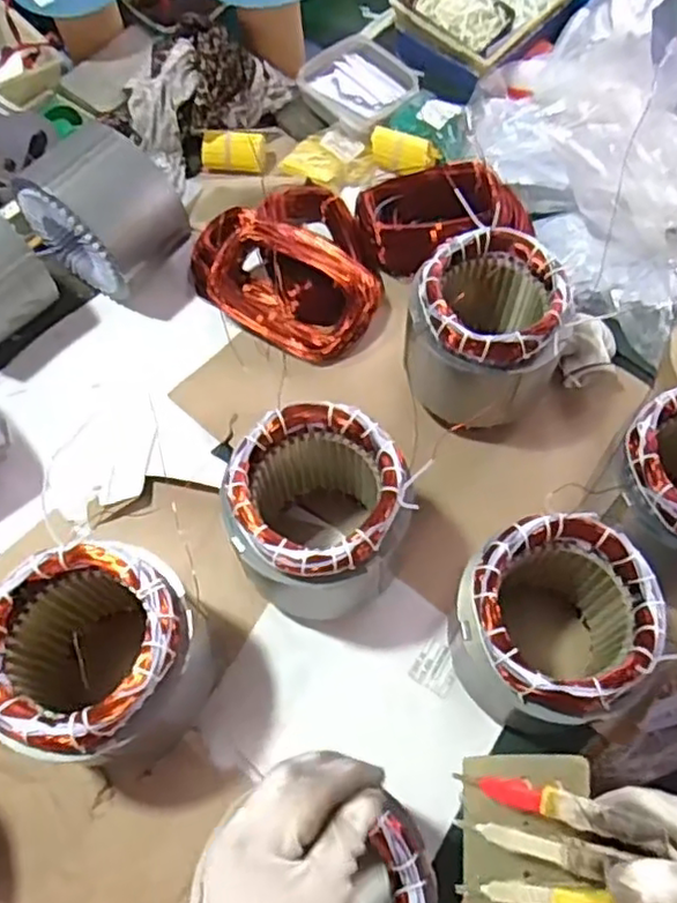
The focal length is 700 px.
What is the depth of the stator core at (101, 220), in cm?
78.0
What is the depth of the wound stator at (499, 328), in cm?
70.8
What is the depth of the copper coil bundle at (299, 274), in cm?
80.8
